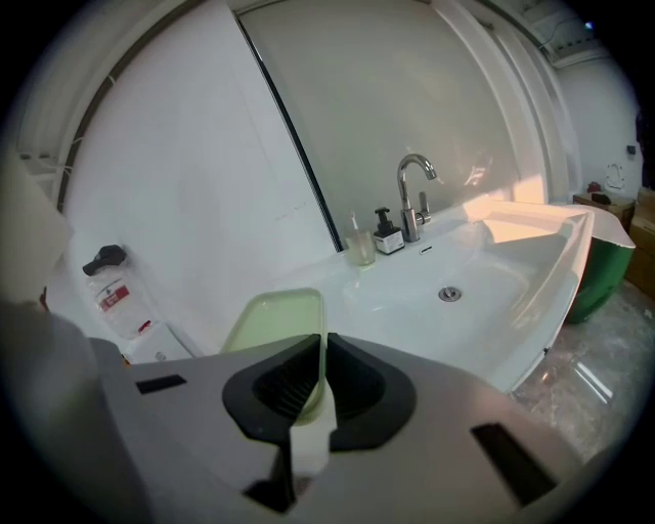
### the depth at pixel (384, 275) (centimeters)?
43.9 cm.

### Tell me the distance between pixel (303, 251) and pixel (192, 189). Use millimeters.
493 mm.

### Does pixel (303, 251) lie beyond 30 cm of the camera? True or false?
True.

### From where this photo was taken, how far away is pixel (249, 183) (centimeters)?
45.8 cm.

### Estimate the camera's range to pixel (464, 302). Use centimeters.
34.7 cm.

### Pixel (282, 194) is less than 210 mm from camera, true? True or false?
False.

